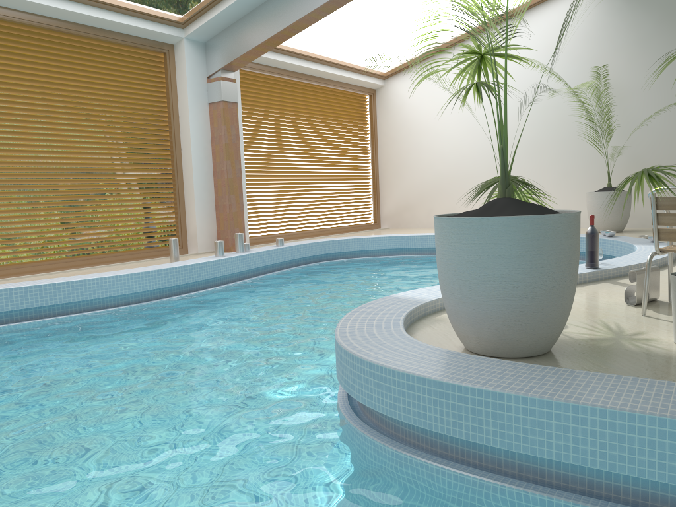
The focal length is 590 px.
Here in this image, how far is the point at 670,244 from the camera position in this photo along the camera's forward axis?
3.63 meters

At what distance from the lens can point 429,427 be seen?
7.16ft

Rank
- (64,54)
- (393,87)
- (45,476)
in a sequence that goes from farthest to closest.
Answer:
(393,87)
(64,54)
(45,476)

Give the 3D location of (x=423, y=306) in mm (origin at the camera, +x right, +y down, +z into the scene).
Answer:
(524, 326, 3586)

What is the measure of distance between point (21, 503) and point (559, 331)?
223 cm

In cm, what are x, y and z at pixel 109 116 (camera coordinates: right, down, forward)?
(-305, -183, 782)

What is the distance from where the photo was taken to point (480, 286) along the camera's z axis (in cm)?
252

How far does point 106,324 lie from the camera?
5.05 m

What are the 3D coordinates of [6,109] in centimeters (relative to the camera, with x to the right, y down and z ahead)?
(-384, -168, 680)

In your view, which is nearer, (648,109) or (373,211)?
(648,109)

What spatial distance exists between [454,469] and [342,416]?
700 mm

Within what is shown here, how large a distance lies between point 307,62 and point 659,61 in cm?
582

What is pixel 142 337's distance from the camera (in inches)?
178

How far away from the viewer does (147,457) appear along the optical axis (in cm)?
237

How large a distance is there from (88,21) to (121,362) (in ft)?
17.0

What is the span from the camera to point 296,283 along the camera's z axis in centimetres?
698

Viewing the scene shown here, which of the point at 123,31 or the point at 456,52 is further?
the point at 456,52

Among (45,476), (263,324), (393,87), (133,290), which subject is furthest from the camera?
(393,87)

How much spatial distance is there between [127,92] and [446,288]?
675cm

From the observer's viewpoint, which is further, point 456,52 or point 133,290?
point 456,52

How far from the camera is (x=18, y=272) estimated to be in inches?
263

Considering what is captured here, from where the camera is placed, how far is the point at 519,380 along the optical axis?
6.81 ft

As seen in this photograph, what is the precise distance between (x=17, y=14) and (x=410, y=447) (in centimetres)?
675
